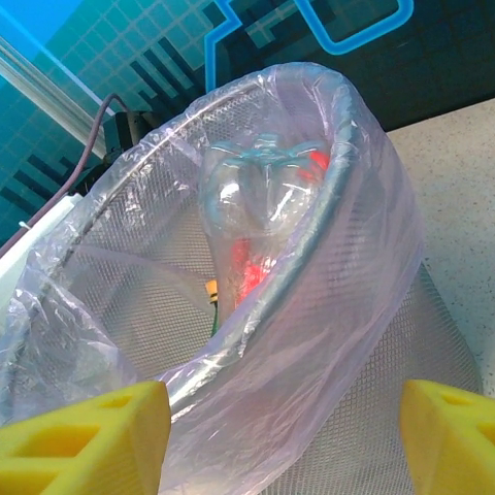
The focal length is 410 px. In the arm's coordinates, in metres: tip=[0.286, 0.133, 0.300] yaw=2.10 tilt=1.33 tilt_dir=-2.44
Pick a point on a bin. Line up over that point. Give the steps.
Bin: pixel (360, 340)
Where the gripper would land: below the picture
Error right in the picture ≈ -0.004 m
Error up in the picture ≈ 0.053 m
Picture right, in the arm's axes = (cos(yaw), sin(yaw)) = (cos(2.10), sin(2.10)) = (-0.505, 0.863)
Picture up, in the arm's axes = (-sin(yaw), cos(yaw)) = (-0.863, -0.505)
Move = error right * picture right + error up * picture up = -0.004 * (-0.505, 0.863) + 0.053 * (-0.863, -0.505) = (-0.044, -0.030) m
New position = tip + move = (0.286, 0.133) + (-0.044, -0.030) = (0.242, 0.103) m
Length of the move = sqrt((-0.044)^2 + (-0.030)^2) = 0.053 m
Lined up before the move (within 0.02 m)? 0.053 >= 0.02, so no
